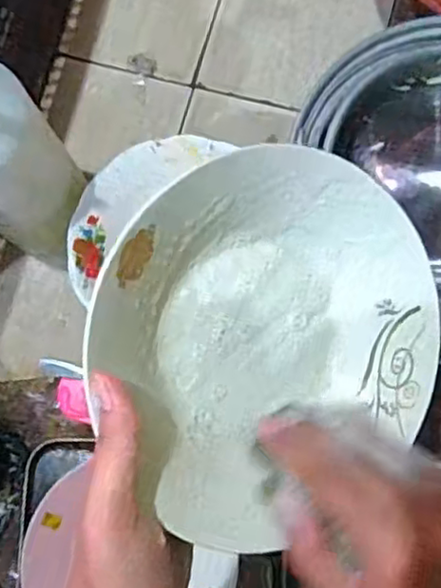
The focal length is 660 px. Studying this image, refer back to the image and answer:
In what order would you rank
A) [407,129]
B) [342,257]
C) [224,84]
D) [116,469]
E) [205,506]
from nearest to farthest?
1. [116,469]
2. [205,506]
3. [342,257]
4. [407,129]
5. [224,84]

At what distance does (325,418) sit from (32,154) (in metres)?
0.37

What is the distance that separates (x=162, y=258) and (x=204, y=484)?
11.3 cm

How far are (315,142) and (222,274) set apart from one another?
19.2 cm

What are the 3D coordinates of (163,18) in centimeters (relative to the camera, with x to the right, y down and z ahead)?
(-6.6, -32.4, 76.3)

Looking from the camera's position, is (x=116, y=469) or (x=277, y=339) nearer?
(x=116, y=469)

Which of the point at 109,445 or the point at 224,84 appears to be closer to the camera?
the point at 109,445

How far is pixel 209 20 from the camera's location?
764 millimetres

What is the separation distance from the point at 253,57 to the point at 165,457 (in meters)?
0.57

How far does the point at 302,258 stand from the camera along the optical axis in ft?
1.19

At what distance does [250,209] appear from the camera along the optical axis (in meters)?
0.34

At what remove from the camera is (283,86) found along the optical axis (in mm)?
749

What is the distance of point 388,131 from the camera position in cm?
47.5

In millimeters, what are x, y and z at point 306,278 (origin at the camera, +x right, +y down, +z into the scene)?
(48, -9, 366)

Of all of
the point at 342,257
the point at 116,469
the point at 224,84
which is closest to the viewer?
the point at 116,469

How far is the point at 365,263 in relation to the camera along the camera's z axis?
0.37 metres

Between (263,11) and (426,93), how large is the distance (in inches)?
14.03

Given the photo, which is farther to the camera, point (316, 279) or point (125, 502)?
point (316, 279)

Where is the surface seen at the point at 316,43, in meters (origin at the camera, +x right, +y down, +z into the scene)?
(0.111, -0.290, 0.755)

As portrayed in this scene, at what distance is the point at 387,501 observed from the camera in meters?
0.31

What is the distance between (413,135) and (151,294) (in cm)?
25.6

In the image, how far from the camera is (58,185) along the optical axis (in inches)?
24.40

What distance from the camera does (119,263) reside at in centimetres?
28.9
